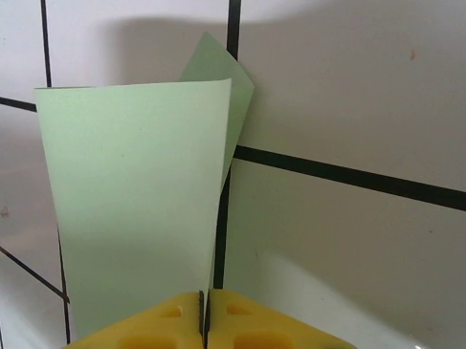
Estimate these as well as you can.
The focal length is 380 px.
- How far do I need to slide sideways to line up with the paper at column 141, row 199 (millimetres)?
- left by 20 millimetres
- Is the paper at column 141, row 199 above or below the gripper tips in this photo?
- above
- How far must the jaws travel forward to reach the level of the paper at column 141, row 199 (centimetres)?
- 3.8 centimetres
